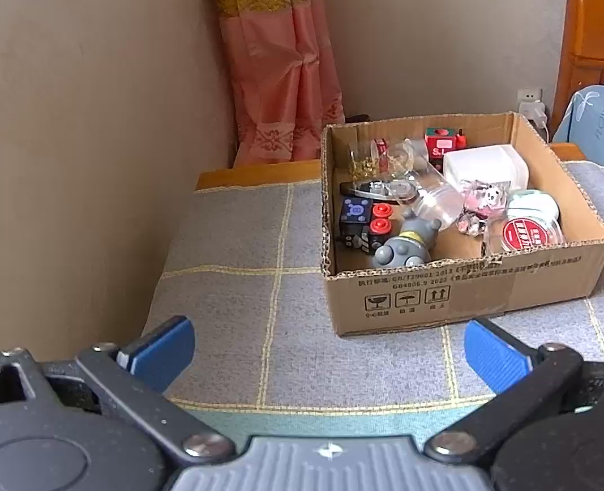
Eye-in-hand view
does the red-lidded tin seen at (x=525, y=234) sit further than 70 centimeters away from the lens
Return a boolean.
Answer:
false
Can you measure pixel (x=105, y=134) to the red-lidded tin seen at (x=525, y=234) in centimetres? Roughly is fine.
Answer:
46 centimeters
Is the white box seen at (x=485, y=169) out past 70 centimeters from the camera? Return a boolean.
Answer:
false
